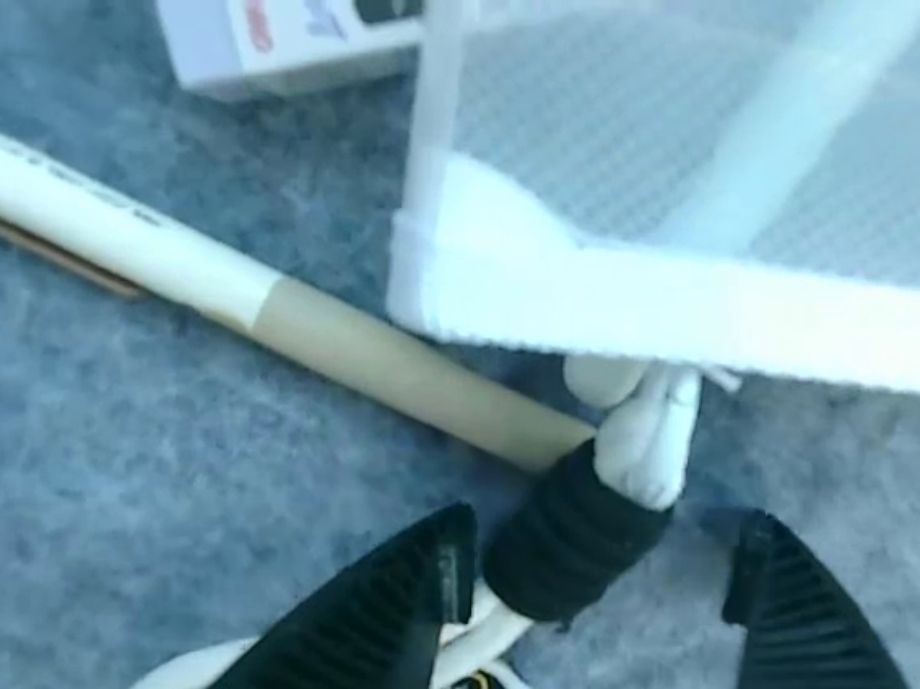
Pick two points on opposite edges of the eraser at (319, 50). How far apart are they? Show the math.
Physical size ≈ 3.0 cm
Opposite edges: (168, 50), (413, 50)
Size in pixels = 413 − 168 = 245 px
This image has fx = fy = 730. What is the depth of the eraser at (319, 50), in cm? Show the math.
Distance = focal length × physical size / size in pixels = 730 × 3.0 / 245 = 8.9 cm
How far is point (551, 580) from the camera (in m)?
0.114
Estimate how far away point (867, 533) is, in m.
0.122
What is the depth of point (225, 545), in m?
0.126
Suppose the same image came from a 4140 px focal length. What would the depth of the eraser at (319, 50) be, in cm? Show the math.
Distance = focal length × physical size / size in pixels = 4140 × 3.0 / 245 = 50.7 cm
